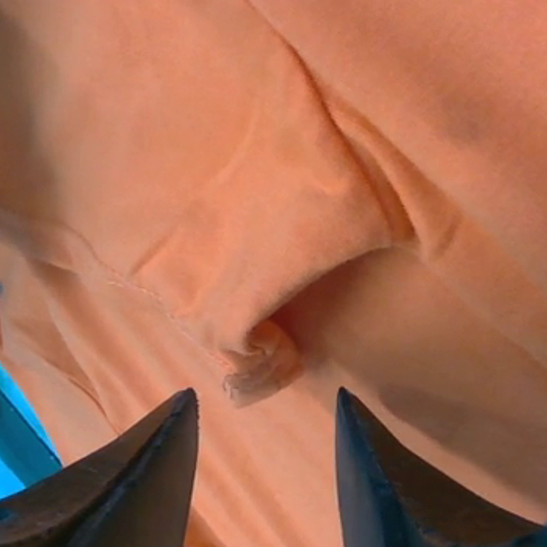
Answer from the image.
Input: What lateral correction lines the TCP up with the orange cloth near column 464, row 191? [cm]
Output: 3.8 cm right.
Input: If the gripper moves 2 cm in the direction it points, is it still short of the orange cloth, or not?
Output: No.
